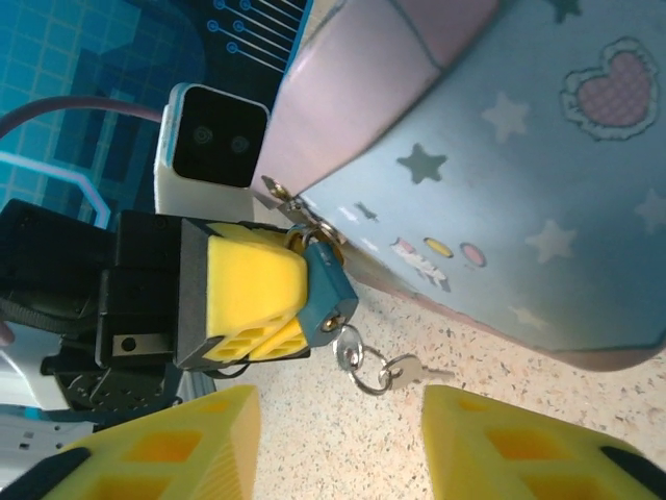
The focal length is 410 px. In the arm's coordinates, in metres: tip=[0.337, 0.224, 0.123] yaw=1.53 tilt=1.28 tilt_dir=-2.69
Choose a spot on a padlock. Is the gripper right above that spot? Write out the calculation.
Padlock: pixel (331, 284)
Going straight down, the gripper lands at: (609, 438)
Offset right in the picture ~ -0.012 m
Offset up in the picture ~ 0.038 m
Picture right, in the arm's axes = (cos(yaw), sin(yaw)) = (cos(1.53), sin(1.53)) = (0.041, 0.999)
Picture up, in the arm's axes = (-sin(yaw), cos(yaw)) = (-0.999, 0.041)
Move = offset right * picture right + offset up * picture up = -0.012 * (0.041, 0.999) + 0.038 * (-0.999, 0.041) = (-0.038, -0.010) m
New position = tip + move = (0.337, 0.224) + (-0.038, -0.010) = (0.299, 0.214) m
Distance to move = sqrt((-0.038)**2 + (-0.010)**2) = 0.039 m
Lined up (within 0.02 m)? 0.039 >= 0.02, so no
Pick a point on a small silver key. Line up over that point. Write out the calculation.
Small silver key: pixel (346, 349)
Going straight down, the gripper lands at: (609, 438)
Offset right in the picture ~ -0.018 m
Offset up in the picture ~ 0.020 m
Picture right, in the arm's axes = (cos(yaw), sin(yaw)) = (cos(1.53), sin(1.53)) = (0.041, 0.999)
Picture up, in the arm's axes = (-sin(yaw), cos(yaw)) = (-0.999, 0.041)
Move = offset right * picture right + offset up * picture up = -0.018 * (0.041, 0.999) + 0.020 * (-0.999, 0.041) = (-0.021, -0.017) m
New position = tip + move = (0.337, 0.224) + (-0.021, -0.017) = (0.316, 0.207) m
Distance to move = sqrt((-0.021)**2 + (-0.017)**2) = 0.027 m
Already lined up (within 0.02 m)? 0.027 >= 0.02, so no
